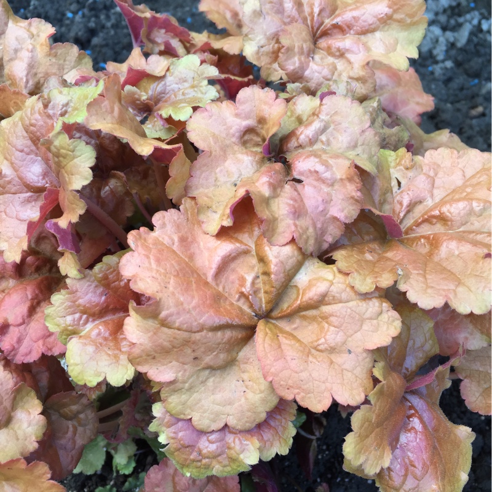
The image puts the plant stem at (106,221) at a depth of 10.9 in.
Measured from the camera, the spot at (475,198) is 10.2 in away.
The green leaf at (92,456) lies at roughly 12.8 in from the camera.
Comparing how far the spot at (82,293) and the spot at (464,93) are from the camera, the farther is the spot at (464,93).
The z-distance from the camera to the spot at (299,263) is 10.0 in.
